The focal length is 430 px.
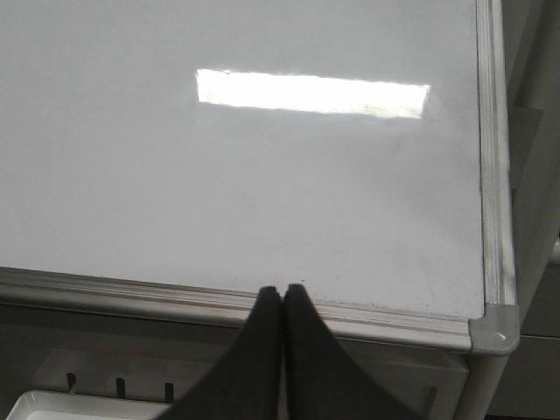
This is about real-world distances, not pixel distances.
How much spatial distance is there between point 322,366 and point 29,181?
0.276m

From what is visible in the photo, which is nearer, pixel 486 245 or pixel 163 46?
pixel 486 245

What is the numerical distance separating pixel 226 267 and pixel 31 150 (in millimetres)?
154

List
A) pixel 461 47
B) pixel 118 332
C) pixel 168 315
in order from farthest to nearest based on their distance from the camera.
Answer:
1. pixel 461 47
2. pixel 118 332
3. pixel 168 315

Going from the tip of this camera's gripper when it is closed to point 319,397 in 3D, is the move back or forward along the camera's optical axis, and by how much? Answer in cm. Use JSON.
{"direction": "back", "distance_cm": 5.2}

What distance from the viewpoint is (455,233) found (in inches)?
11.30

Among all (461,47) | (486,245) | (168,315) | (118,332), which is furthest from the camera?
(461,47)

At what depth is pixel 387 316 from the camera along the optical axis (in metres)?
0.268

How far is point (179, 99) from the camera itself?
306 mm

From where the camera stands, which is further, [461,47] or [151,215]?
[461,47]

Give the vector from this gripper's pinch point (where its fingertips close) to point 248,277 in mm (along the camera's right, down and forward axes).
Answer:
(-23, 17, 156)

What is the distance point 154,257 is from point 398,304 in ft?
0.518

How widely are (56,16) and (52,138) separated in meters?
0.098

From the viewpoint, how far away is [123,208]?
28.2 cm

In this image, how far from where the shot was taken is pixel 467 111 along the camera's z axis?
0.314 metres

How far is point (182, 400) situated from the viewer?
0.218 ft

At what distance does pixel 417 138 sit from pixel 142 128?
0.637 feet

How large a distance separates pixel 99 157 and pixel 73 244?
0.061m

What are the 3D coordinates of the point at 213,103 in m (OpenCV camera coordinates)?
(-0.050, -0.069, 0.306)

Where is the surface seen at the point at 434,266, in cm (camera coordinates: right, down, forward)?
(9.8, 4.3, 28.0)

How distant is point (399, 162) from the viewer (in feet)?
0.986

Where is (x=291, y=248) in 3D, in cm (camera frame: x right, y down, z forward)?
(0.5, 3.1, 28.0)

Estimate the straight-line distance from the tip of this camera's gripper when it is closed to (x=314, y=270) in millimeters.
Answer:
161

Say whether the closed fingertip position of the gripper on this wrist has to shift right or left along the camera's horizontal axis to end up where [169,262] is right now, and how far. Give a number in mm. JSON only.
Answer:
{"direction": "left", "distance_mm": 73}

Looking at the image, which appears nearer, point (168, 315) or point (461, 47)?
point (168, 315)

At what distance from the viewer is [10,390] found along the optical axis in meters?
0.365

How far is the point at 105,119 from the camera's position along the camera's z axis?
29.9cm
